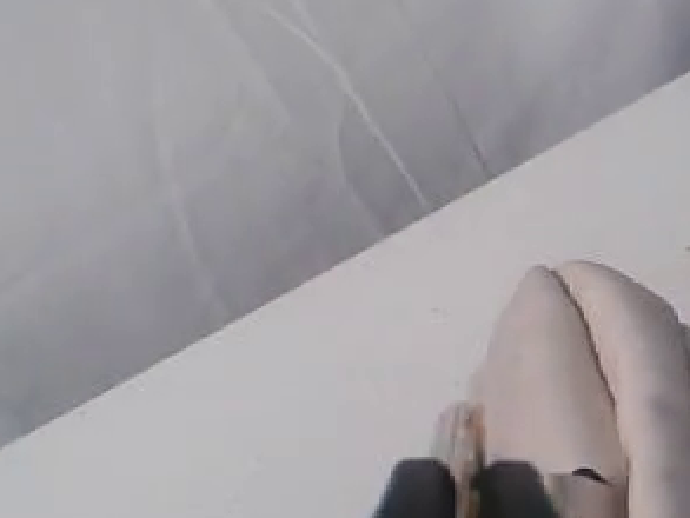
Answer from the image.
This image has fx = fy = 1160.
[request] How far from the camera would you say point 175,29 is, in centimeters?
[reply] The camera is 62.5 centimeters from point 175,29.
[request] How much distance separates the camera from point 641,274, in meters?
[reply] Around 0.540 meters.
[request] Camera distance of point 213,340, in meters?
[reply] About 0.687 meters from the camera.
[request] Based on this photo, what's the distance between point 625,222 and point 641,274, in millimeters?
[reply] Best guess: 49 millimeters.
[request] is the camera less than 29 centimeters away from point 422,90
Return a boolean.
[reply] false
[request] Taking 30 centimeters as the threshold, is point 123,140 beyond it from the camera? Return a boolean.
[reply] true
